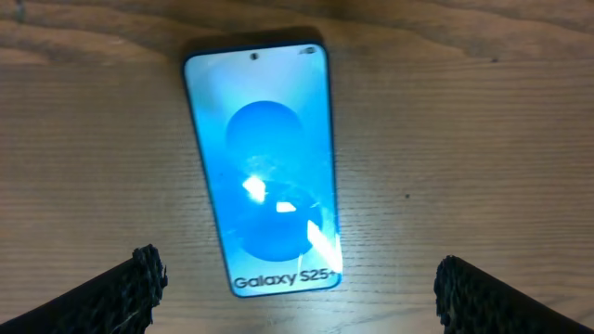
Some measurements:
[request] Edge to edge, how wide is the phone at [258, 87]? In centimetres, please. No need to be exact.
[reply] 7
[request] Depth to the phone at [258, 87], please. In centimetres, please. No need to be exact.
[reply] 16
